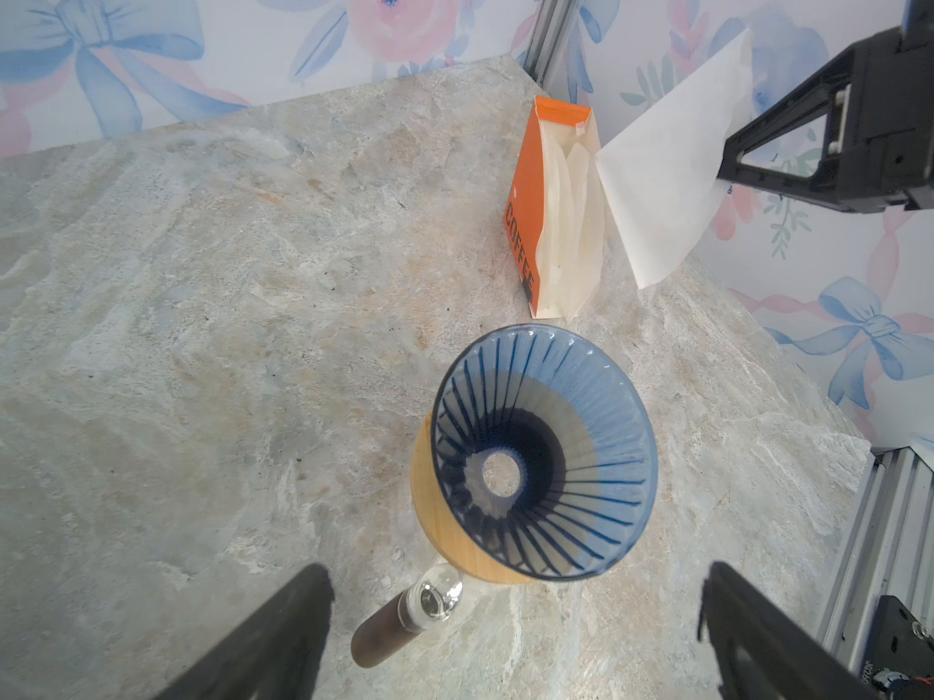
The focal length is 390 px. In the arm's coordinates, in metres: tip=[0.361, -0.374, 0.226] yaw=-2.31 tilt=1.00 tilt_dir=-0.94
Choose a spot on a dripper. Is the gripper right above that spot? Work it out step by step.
Dripper: pixel (543, 455)
Where the gripper would land: (445, 587)
Offset right in the picture ≈ 0.047 m
Offset up in the picture ≈ 0.059 m
Picture right, in the arm's axes = (cos(yaw), sin(yaw)) = (cos(-2.31), sin(-2.31)) = (-0.674, -0.739)
Picture up, in the arm's axes = (-sin(yaw), cos(yaw)) = (0.739, -0.674)
Move = offset right × picture right + offset up × picture up = 0.047 × (-0.674, -0.739) + 0.059 × (0.739, -0.674) = (0.012, -0.074) m
Goal = tip + move = (0.361, -0.374) + (0.012, -0.074) = (0.373, -0.448) m
Distance to move = √(0.012² + (-0.074)²) = 0.075 m
Lined up (within 0.02 m)? 0.075 ≥ 0.02, so no
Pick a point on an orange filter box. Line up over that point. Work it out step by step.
Orange filter box: pixel (549, 213)
Where the gripper would land: (445, 587)
Offset right in the picture ≈ 0.068 m
Offset up in the picture ≈ 0.261 m
Picture right, in the arm's axes = (cos(yaw), sin(yaw)) = (cos(-2.31), sin(-2.31)) = (-0.674, -0.739)
Picture up, in the arm's axes = (-sin(yaw), cos(yaw)) = (0.739, -0.674)
Move = offset right × picture right + offset up × picture up = 0.068 × (-0.674, -0.739) + 0.261 × (0.739, -0.674) = (0.147, -0.226) m
Goal = tip + move = (0.361, -0.374) + (0.147, -0.226) = (0.508, -0.600) m
Distance to move = √(0.147² + (-0.226)²) = 0.270 m
Lined up before the move (within 0.02 m)? 0.270 ≥ 0.02, so no
